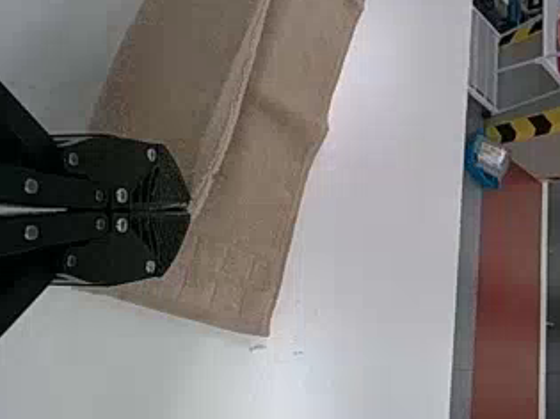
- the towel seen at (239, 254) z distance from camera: 34.1 cm
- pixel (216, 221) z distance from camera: 33.2 cm
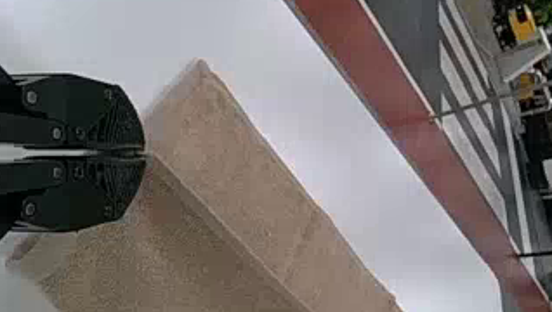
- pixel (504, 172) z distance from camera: 571.5 cm
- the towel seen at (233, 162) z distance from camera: 34.4 cm
